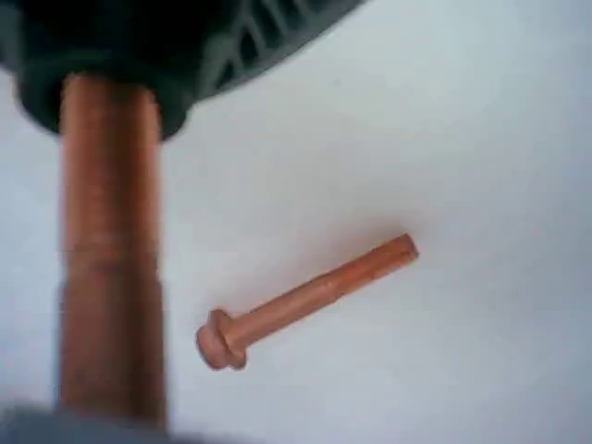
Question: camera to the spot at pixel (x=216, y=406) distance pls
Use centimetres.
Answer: Around 19.4 cm

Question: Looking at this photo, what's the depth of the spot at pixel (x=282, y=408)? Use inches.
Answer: Around 7.6 in

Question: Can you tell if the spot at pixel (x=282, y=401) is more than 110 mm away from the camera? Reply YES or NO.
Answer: YES

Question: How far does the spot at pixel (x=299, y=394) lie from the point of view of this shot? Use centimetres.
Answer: Around 19.8 cm

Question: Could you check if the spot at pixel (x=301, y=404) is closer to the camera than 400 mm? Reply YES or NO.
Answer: YES

